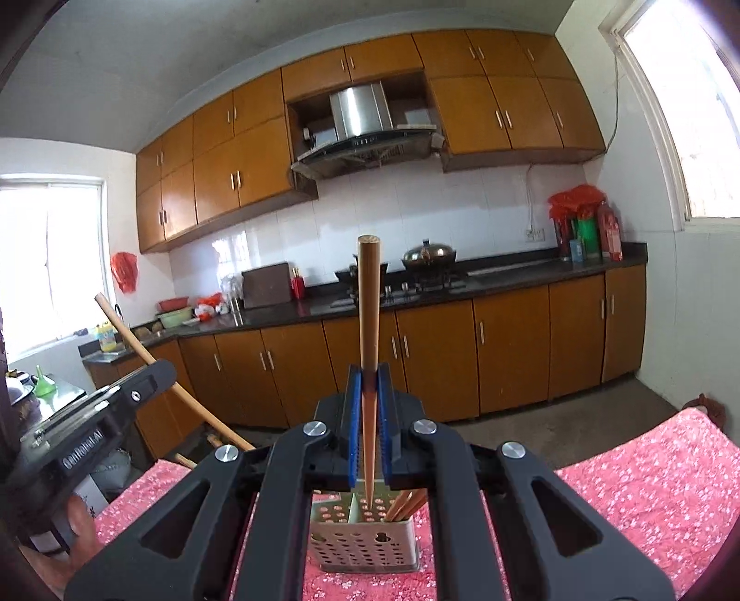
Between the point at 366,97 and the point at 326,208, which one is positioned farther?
the point at 326,208

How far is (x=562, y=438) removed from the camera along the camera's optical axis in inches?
42.00

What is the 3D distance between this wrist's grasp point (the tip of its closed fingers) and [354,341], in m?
1.332

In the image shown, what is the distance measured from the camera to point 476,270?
1820 mm

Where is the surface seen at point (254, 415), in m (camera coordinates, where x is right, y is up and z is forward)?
(-0.768, -0.767, 1.680)

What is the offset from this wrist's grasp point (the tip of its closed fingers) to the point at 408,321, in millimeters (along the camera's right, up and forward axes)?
(188, -66, 1253)

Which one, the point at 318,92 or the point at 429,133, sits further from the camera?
the point at 318,92

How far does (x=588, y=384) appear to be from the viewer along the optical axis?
127.2 centimetres

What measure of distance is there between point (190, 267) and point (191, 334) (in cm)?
91.0

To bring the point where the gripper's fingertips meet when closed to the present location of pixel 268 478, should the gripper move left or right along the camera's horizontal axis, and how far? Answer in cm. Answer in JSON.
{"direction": "left", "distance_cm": 2.4}

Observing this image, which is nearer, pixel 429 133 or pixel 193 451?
pixel 429 133

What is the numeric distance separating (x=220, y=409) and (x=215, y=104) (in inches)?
89.88

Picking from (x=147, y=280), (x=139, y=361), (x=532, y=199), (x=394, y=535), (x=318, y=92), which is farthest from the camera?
(x=147, y=280)

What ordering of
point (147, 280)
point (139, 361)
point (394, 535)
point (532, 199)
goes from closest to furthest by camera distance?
1. point (394, 535)
2. point (139, 361)
3. point (532, 199)
4. point (147, 280)

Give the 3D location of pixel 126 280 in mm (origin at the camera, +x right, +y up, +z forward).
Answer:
(-1945, 161, 1663)

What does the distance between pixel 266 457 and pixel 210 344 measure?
1.881 meters

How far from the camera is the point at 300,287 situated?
6.487 ft

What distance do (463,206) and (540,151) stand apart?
2.171 feet

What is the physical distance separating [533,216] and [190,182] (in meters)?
2.482

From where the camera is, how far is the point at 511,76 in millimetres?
1205

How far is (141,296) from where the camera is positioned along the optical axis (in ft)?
6.217

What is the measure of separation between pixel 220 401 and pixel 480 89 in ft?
8.681

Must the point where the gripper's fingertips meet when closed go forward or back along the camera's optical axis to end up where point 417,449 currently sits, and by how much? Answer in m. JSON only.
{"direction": "back", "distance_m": 0.060}

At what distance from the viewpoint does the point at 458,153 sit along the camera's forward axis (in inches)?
54.59

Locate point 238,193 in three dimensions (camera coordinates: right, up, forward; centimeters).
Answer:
(-85.5, 70.3, 163.5)

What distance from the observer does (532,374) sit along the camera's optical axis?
1.324 metres

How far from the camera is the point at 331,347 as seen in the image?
1.475 meters
